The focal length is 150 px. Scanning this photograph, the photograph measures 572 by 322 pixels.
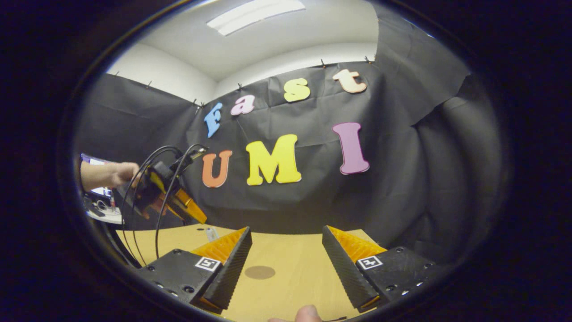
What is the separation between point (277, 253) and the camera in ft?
1.822

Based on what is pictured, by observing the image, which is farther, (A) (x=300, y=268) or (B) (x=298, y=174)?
(B) (x=298, y=174)

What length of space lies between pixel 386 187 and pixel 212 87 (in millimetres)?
2902

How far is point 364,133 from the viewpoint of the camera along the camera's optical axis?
696 millimetres

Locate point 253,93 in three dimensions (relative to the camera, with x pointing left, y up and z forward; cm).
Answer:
(31.1, 74.4, 115.5)

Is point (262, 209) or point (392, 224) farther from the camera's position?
point (262, 209)

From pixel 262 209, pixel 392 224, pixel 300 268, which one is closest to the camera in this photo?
pixel 300 268

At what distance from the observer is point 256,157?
0.960 m

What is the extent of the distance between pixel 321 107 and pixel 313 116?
91 mm

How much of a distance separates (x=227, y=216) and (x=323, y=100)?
1.162 m

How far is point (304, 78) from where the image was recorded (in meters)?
0.972

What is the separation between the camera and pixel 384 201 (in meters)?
0.626

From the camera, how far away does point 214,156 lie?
1122mm

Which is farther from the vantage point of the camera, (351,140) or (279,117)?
(279,117)

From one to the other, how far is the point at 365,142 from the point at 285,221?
0.694m

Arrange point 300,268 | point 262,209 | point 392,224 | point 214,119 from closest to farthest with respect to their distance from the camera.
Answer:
point 300,268, point 392,224, point 262,209, point 214,119

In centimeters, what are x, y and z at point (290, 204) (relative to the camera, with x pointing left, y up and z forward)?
(-2.0, -26.3, 80.7)

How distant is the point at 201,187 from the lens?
1.140m

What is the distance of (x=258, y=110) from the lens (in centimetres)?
106.9

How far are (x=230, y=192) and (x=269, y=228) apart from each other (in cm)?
41.6

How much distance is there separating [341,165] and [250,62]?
2.355 meters

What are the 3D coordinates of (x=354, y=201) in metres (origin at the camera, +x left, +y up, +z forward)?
(-0.368, -0.224, 0.698)

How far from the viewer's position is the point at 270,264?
1.478ft
